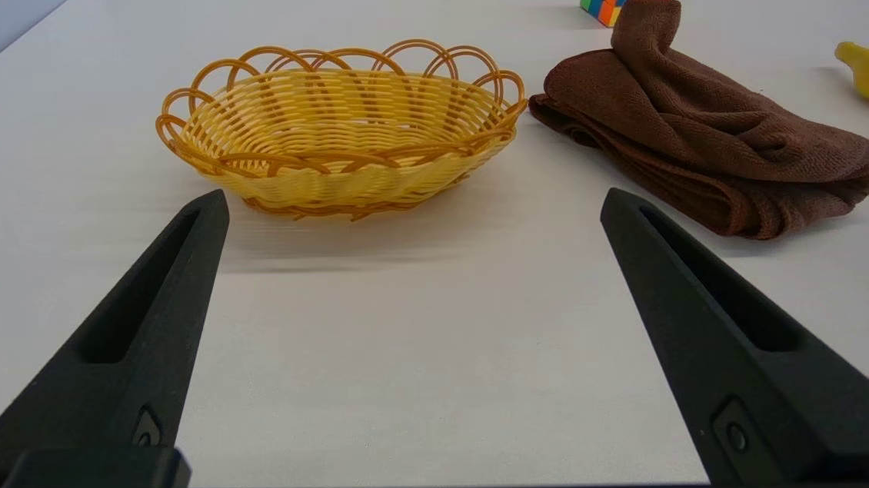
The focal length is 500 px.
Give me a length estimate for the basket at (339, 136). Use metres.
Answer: 0.168 m
